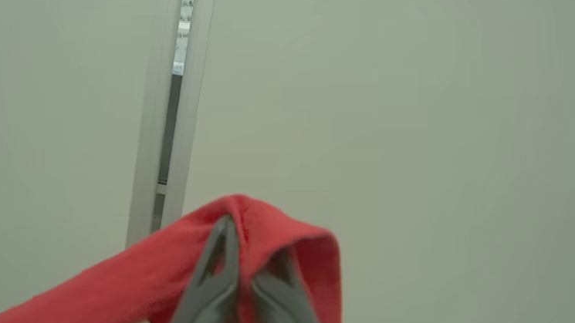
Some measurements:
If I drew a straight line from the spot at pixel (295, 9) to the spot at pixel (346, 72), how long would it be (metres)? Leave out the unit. 0.130
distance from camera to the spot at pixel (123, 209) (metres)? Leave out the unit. 0.601
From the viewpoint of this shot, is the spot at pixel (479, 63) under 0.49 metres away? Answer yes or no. no
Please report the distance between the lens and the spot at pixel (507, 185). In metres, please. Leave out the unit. 0.654
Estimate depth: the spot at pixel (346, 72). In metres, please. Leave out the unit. 0.644
